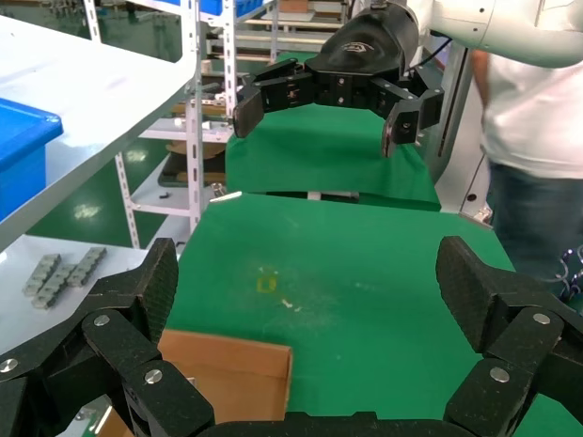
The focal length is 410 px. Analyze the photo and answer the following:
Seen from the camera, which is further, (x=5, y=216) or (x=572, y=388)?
(x=5, y=216)

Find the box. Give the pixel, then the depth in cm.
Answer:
(226, 373), 53.4 cm

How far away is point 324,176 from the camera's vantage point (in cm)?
136.6

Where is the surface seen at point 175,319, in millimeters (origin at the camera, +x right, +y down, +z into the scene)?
(-173, 152, 601)

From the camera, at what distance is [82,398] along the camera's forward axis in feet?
0.329

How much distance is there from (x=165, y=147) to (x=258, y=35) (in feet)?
3.335

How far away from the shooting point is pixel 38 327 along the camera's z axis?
2.331ft

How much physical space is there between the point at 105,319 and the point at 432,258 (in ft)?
2.403

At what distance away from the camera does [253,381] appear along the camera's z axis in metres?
0.527

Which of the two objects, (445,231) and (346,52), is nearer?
(346,52)

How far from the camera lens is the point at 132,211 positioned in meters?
1.798

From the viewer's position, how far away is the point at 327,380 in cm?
53.6

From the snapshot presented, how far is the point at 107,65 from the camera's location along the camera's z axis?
579 millimetres

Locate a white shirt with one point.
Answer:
[565, 96]

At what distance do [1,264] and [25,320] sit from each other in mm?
204

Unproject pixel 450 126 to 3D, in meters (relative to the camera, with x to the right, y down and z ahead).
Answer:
(0.681, -0.394, 1.775)

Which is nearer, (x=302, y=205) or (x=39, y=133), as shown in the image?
(x=39, y=133)

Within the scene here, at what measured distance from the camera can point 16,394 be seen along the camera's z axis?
8.1 cm

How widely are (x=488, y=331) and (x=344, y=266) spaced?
608 millimetres
